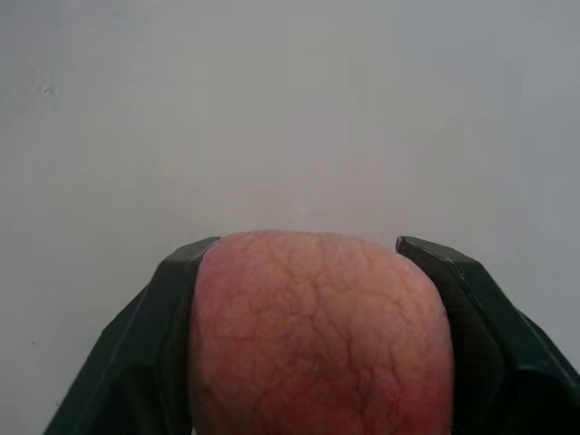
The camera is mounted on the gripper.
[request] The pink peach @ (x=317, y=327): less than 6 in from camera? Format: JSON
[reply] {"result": true}
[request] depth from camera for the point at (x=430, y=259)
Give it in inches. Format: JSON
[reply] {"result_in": 3.1}
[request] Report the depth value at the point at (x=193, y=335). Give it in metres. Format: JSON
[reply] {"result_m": 0.062}
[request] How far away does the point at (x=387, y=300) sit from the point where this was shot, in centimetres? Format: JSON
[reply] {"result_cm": 6.2}
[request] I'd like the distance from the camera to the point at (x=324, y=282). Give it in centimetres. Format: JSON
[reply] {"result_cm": 6.3}
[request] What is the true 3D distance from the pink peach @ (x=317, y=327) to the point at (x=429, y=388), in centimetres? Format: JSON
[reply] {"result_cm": 2.1}
